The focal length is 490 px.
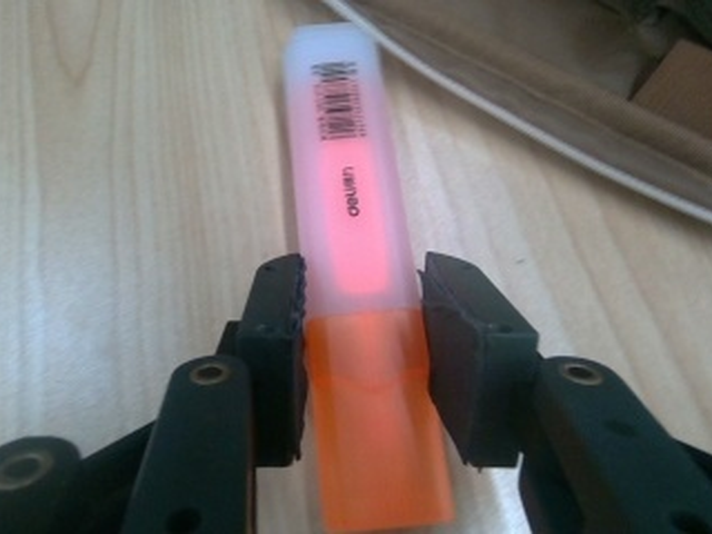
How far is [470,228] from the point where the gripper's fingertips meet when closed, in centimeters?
3.4

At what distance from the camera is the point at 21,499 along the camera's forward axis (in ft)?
0.157

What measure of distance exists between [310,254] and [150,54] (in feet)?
0.300

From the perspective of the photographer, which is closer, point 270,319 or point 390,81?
point 270,319

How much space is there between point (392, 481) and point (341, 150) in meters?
0.062

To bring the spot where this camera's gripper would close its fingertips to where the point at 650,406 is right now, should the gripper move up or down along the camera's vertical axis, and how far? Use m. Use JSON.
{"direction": "down", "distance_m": 0.024}

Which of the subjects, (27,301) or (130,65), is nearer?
(27,301)

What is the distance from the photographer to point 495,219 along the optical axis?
0.124m

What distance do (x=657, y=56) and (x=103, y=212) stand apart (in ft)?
0.494

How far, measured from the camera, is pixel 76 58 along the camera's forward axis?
0.447ft

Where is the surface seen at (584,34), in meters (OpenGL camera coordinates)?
(0.063, 0.064, -0.138)

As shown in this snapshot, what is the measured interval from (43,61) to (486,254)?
13.8cm

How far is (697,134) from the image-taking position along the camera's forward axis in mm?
122

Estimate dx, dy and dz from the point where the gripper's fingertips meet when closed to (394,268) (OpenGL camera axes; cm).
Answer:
(0.6, 0.6, 2.3)

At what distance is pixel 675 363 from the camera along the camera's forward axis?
0.372ft

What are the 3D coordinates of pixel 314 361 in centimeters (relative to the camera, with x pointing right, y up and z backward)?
(-0.7, -1.6, -8.2)

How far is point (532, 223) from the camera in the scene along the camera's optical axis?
0.124 m

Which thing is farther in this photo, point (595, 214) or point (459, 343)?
point (595, 214)

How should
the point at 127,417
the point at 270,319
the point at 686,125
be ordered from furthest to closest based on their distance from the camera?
1. the point at 686,125
2. the point at 127,417
3. the point at 270,319

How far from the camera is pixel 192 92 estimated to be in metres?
0.134

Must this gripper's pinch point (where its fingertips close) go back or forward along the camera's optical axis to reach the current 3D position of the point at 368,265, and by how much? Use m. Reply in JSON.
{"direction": "back", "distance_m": 0.023}

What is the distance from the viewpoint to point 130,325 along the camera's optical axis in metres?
0.110

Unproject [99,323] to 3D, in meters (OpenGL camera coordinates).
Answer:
(-0.060, -0.013, -0.110)

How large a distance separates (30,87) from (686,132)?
0.574 ft

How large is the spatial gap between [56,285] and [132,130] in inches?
1.84

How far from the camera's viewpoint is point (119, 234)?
0.118 m

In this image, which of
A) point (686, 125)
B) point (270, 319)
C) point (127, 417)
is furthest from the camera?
point (686, 125)
